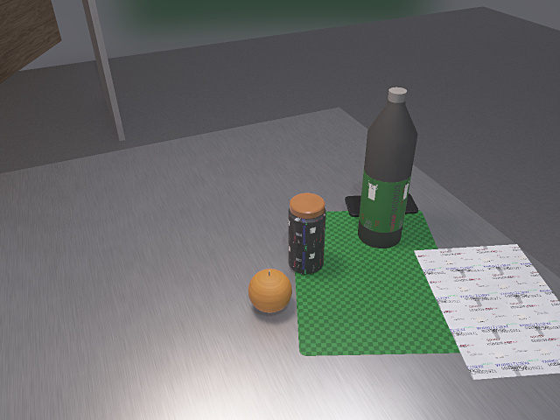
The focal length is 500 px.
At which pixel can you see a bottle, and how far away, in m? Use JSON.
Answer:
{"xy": [387, 173], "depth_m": 0.884}

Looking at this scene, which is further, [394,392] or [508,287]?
[508,287]

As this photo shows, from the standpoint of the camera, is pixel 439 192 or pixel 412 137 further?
pixel 439 192

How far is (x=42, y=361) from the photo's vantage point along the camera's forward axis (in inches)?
30.44

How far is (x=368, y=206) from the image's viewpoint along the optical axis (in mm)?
943

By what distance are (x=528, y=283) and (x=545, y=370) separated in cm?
19.4

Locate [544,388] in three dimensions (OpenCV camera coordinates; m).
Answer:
(0.386, 0.260, 0.722)

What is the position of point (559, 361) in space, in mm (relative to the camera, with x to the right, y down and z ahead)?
(428, 232, 758)

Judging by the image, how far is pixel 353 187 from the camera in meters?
1.166

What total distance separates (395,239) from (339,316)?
0.226 meters

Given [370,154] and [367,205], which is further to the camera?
[367,205]

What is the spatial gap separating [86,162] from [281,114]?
2.591m

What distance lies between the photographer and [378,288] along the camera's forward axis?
893 millimetres

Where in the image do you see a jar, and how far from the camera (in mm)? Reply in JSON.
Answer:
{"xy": [306, 233], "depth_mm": 862}

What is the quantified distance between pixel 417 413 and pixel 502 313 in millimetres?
260

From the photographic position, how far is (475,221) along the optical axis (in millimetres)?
1051

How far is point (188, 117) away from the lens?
372.4cm

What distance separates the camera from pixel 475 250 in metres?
0.973

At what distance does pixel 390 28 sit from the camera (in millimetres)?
5565
